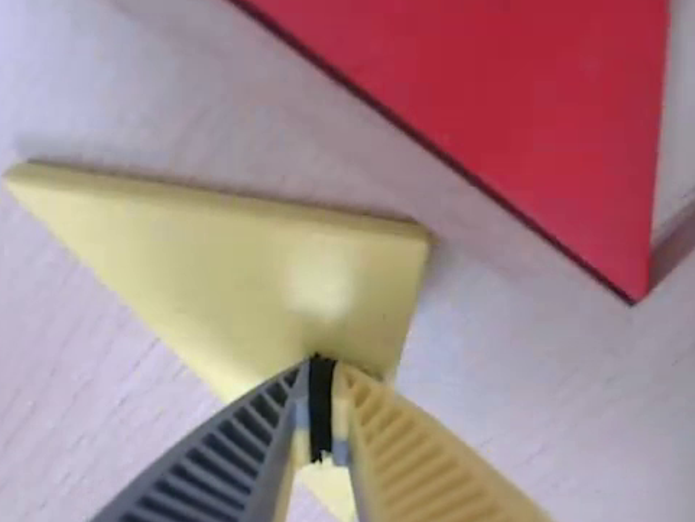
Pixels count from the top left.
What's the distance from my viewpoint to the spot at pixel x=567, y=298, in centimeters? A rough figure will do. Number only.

12

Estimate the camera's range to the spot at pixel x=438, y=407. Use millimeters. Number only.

134

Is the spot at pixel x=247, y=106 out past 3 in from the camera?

Yes.

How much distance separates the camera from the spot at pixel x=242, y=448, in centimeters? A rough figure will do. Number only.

10

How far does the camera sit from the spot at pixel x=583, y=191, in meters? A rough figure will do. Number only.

0.11

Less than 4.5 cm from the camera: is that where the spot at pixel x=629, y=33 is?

No.

